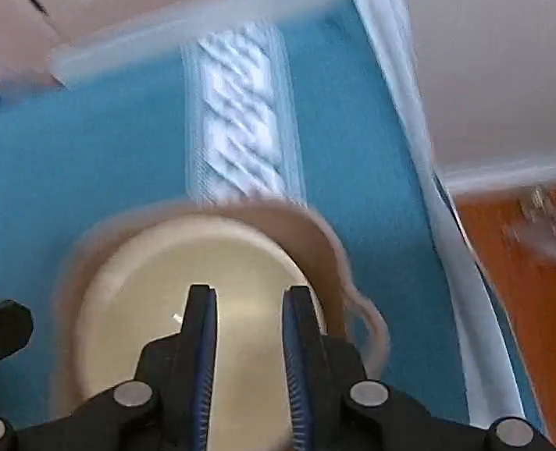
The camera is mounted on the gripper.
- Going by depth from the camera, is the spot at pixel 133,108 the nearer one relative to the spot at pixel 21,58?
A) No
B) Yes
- B)
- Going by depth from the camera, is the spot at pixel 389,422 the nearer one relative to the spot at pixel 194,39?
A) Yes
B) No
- A)
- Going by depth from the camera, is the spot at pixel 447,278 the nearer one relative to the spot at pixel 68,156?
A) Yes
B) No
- A)
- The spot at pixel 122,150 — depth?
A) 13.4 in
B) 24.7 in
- A)
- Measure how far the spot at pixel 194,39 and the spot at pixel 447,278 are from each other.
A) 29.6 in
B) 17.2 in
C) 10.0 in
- C)
